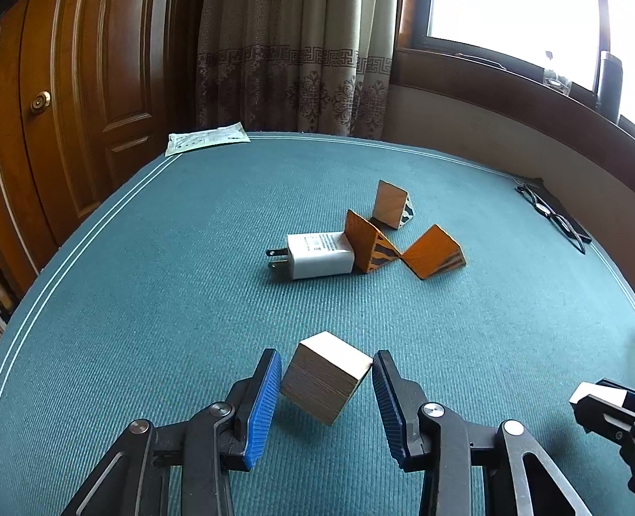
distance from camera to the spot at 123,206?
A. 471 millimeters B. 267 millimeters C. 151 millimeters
B
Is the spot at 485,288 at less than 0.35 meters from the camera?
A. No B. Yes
B
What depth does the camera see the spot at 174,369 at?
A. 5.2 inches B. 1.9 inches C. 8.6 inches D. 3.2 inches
A
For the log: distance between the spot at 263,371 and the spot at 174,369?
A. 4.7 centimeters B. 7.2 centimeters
B
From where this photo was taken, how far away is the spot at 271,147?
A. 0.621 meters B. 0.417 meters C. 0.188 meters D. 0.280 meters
B
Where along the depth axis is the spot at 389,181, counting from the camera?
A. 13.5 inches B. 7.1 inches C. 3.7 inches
A
